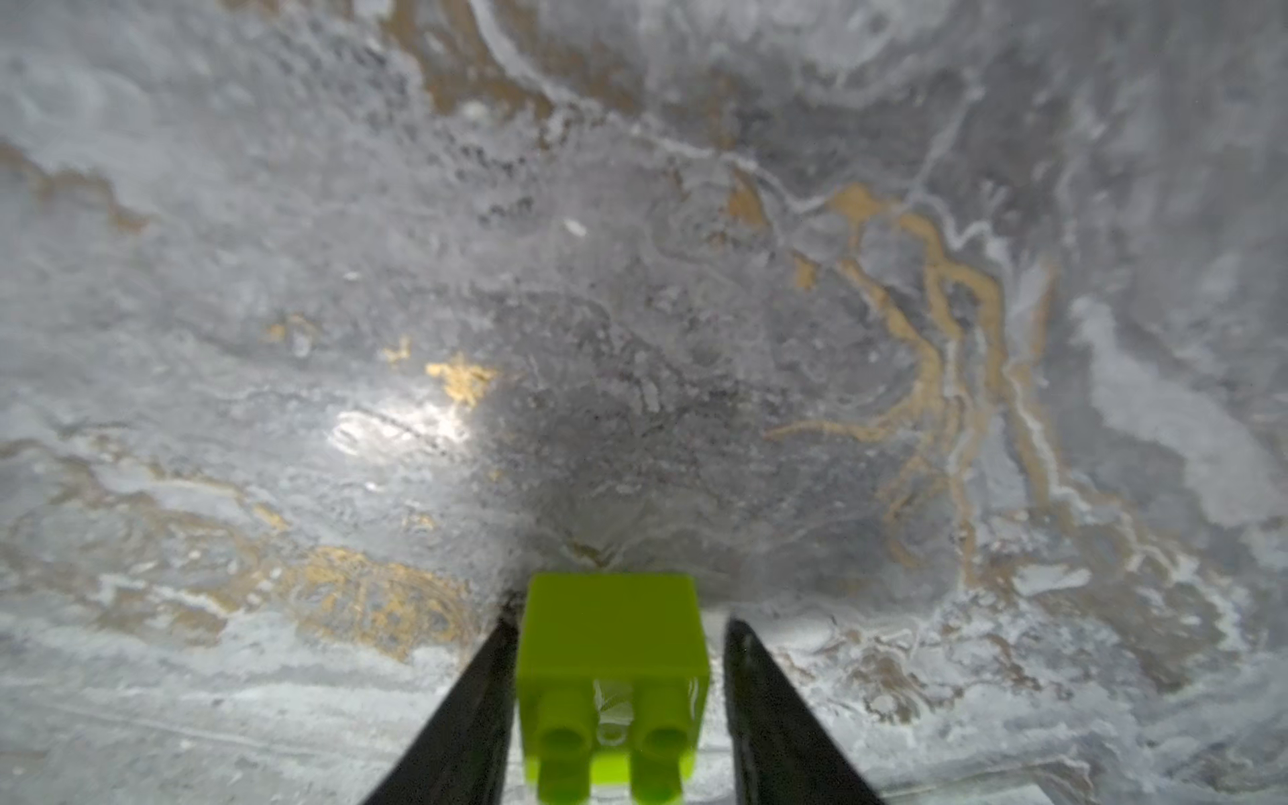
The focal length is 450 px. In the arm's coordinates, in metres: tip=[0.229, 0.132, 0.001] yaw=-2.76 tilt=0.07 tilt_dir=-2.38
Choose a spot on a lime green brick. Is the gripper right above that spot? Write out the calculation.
Lime green brick: at (614, 672)
Spot straight below the gripper: (627, 651)
Offset right in the image ≈ -0.004 m
Offset up in the image ≈ 0.021 m (measured in the arm's xy plane; from this camera angle, the point appears below the landing spot)
Image right, in the arm's axes = (cos(yaw), sin(yaw)) = (cos(-2.76), sin(-2.76)) = (-0.928, -0.372)
Image up, in the arm's axes = (-sin(yaw), cos(yaw)) = (0.372, -0.928)
Move = offset right * image right + offset up * image up = -0.004 * (-0.928, -0.372) + 0.021 * (0.372, -0.928) = (0.012, -0.018) m
Target = tip + move = (0.229, 0.132) + (0.012, -0.018) = (0.241, 0.114) m
Distance to move = sqrt(0.012^2 + (-0.018)^2) = 0.022 m
Lined up (within 0.02 m)? 0.022 >= 0.02, so no
